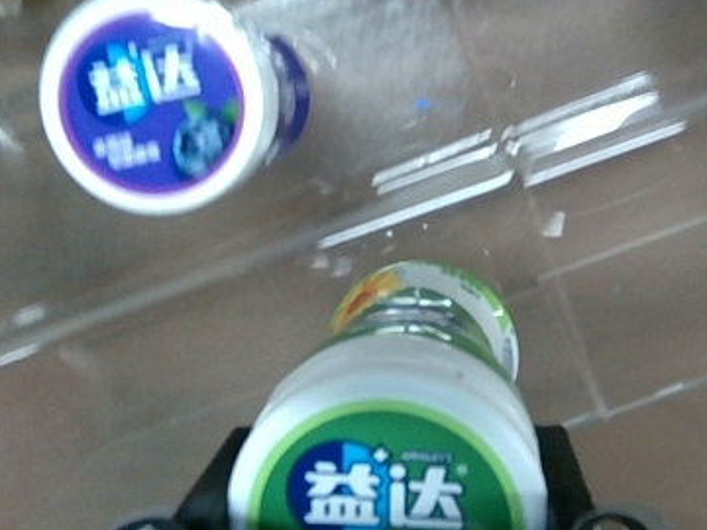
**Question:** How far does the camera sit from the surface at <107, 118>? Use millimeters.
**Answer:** 190

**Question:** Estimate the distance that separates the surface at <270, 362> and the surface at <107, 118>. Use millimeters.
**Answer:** 208

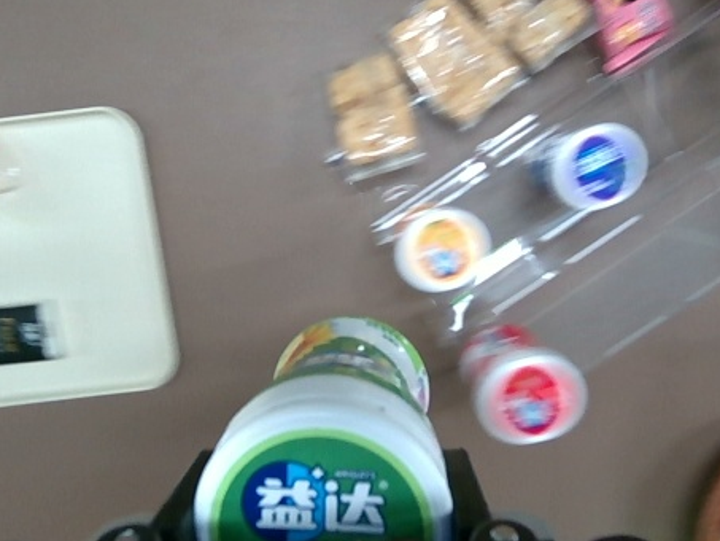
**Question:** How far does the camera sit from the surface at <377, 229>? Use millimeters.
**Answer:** 574

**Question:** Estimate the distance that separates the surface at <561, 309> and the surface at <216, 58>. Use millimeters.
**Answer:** 398

